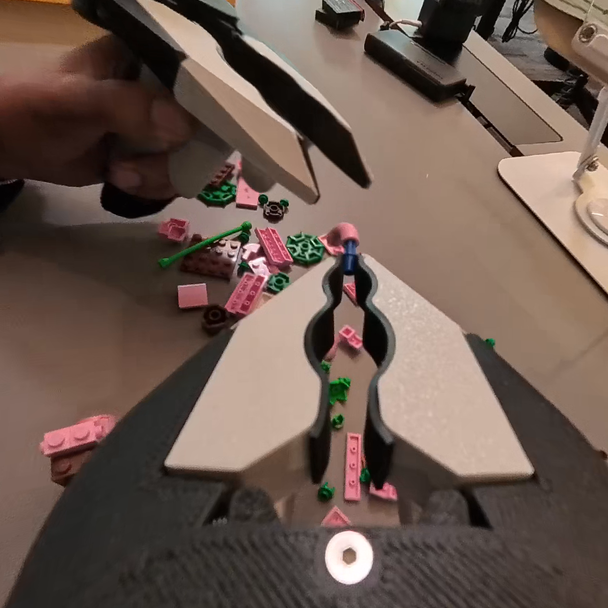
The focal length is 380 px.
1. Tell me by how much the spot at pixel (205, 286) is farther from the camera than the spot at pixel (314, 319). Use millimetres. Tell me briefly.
149 millimeters.
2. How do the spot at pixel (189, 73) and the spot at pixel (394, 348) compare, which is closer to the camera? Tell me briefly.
The spot at pixel (394, 348) is closer to the camera.
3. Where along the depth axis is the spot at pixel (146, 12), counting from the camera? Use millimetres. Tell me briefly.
About 145 millimeters.
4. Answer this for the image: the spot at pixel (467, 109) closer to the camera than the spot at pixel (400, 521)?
no
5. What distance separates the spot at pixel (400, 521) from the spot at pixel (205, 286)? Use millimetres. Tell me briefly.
Roughly 171 millimeters.
